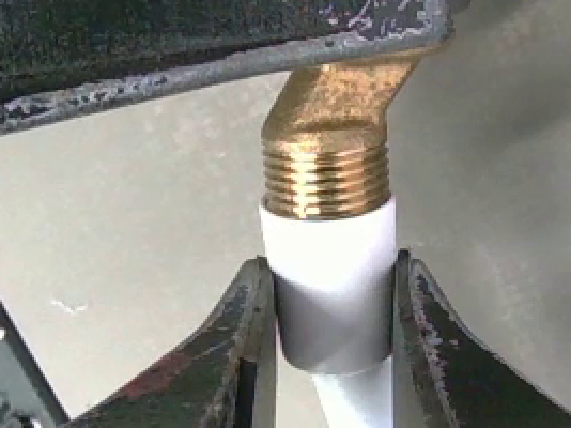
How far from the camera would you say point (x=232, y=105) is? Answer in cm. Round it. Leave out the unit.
19

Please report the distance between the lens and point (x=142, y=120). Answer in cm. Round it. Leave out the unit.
19

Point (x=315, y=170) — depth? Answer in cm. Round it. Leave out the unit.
13

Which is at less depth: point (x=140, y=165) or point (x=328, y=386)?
point (x=328, y=386)

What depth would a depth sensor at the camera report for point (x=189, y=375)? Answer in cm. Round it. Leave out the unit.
9

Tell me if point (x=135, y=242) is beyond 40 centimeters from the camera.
No

